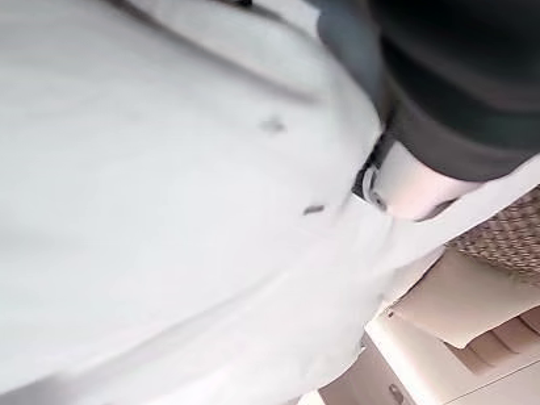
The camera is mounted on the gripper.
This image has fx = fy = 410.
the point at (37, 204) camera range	3.0in
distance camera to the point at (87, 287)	3.4in
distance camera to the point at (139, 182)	3.4in
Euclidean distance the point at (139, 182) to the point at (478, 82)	2.8in
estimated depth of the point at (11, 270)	3.0in
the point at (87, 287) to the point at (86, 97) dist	1.5in
